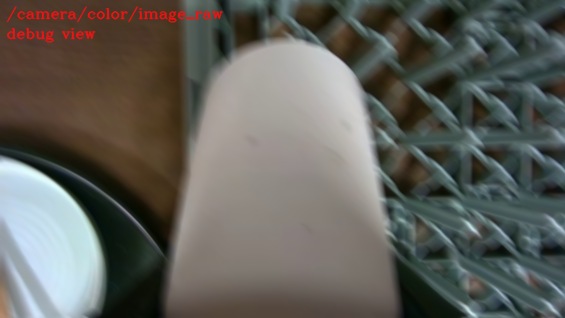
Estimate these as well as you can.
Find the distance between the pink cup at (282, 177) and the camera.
7.6 centimeters.
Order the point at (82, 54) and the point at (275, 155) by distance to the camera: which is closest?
The point at (275, 155).
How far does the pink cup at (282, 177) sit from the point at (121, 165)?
22.1 centimeters.
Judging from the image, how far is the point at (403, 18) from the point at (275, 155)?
23.4 centimeters.
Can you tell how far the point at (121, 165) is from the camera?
24.9 centimeters.
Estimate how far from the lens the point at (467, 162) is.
24.6 centimeters.
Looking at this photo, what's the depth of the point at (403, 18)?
24.8 centimeters.
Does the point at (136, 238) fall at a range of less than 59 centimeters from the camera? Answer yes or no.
Yes.
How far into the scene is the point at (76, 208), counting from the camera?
23.5 centimeters.
